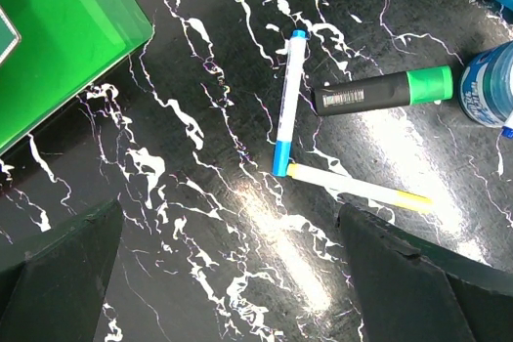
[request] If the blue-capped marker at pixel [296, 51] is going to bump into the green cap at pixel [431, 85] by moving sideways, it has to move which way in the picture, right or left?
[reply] right
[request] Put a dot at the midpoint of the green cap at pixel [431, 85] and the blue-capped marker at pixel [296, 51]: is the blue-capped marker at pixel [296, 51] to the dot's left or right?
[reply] left
